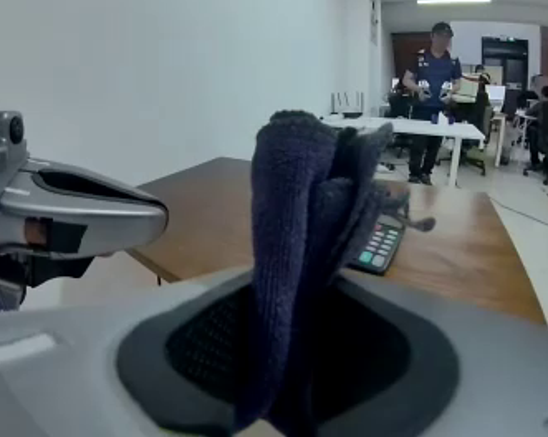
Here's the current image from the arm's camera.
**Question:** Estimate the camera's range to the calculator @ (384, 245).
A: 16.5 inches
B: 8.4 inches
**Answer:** A

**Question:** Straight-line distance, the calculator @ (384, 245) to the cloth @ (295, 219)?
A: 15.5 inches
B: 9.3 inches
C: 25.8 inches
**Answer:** A

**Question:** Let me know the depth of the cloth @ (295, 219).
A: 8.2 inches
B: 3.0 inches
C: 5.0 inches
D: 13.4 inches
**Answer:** B

